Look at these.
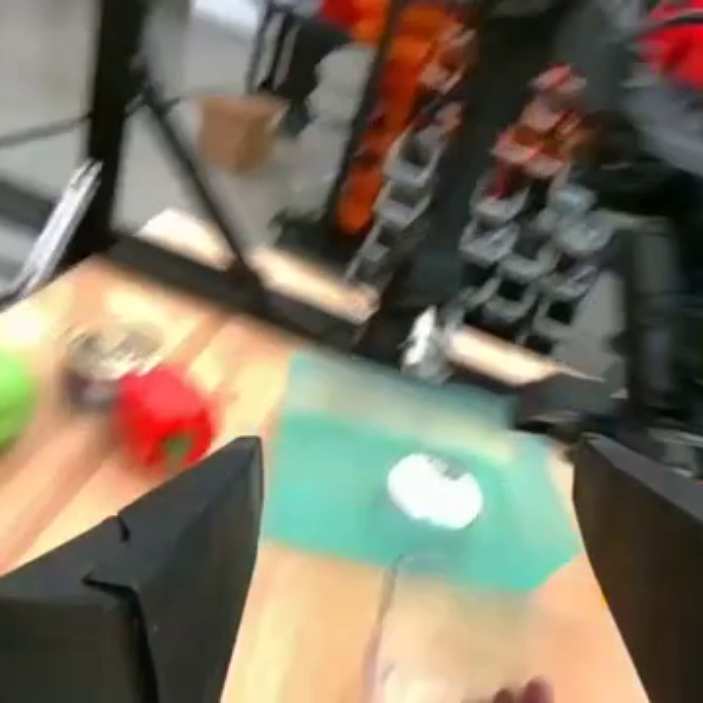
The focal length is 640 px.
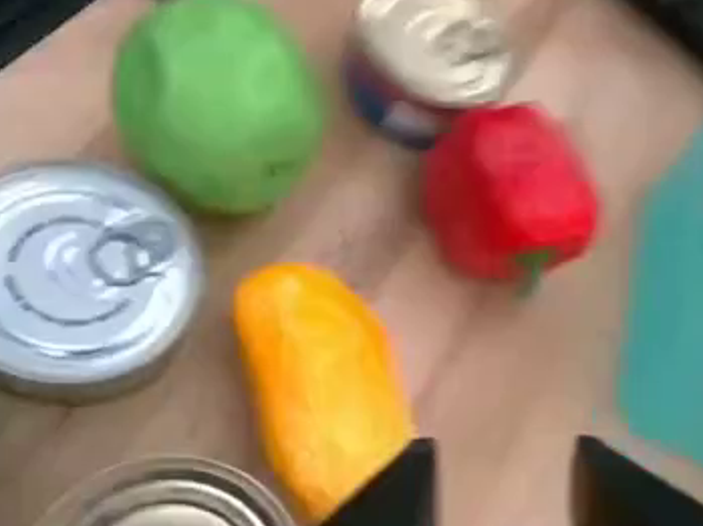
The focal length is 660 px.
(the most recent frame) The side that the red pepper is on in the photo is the right.
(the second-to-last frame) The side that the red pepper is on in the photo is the left.
